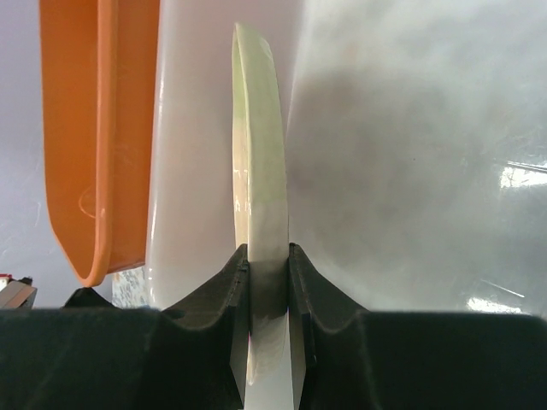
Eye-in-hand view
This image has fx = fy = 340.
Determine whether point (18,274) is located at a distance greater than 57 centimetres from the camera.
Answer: yep
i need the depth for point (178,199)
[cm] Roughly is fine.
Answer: About 30 centimetres.
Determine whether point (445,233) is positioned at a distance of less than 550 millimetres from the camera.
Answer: yep
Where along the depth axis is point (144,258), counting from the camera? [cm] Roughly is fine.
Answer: Looks like 32 centimetres.
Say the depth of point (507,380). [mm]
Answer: About 30 millimetres from the camera.
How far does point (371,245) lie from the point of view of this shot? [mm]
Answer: Around 274 millimetres.
